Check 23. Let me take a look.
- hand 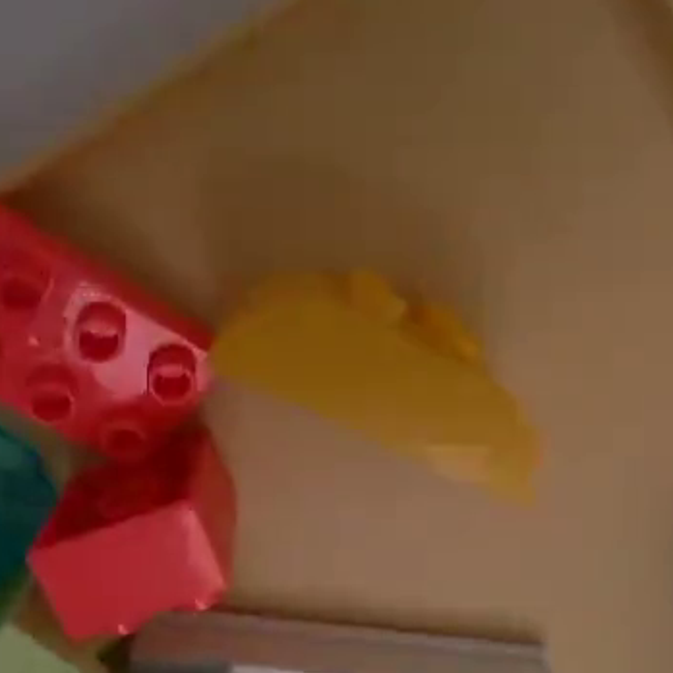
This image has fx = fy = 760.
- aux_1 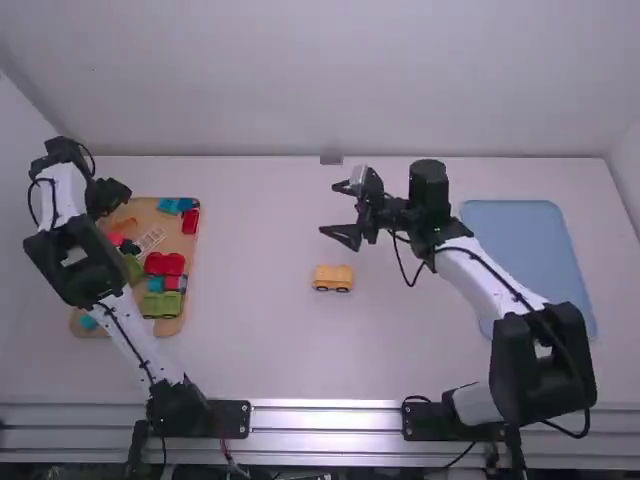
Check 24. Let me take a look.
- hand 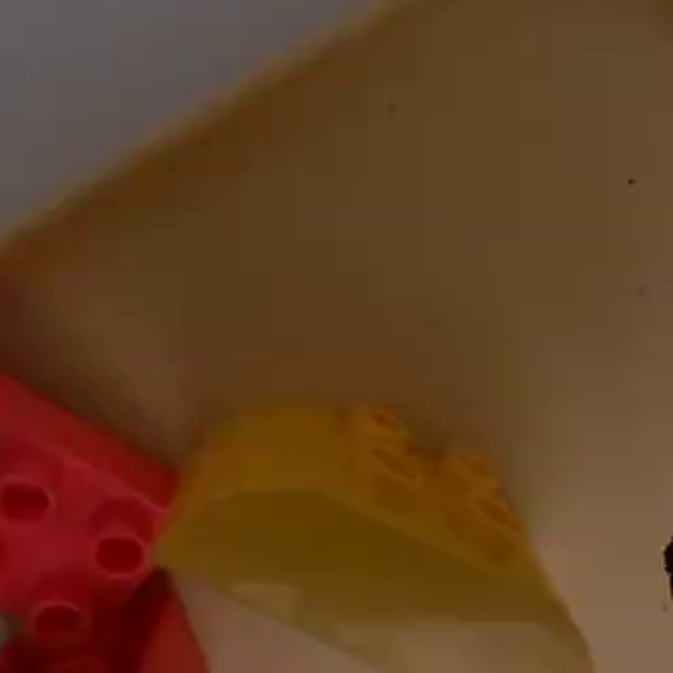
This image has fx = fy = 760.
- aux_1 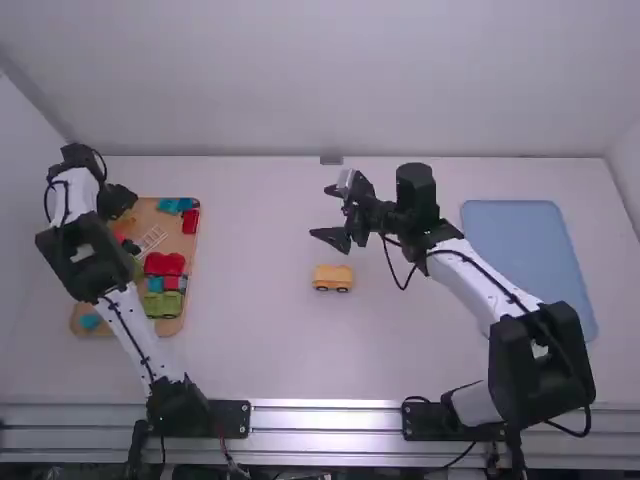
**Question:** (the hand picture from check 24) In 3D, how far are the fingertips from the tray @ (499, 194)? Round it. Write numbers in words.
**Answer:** Six centimetres.

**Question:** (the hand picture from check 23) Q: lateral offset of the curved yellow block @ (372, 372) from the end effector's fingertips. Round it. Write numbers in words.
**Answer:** Right: one centimetre.

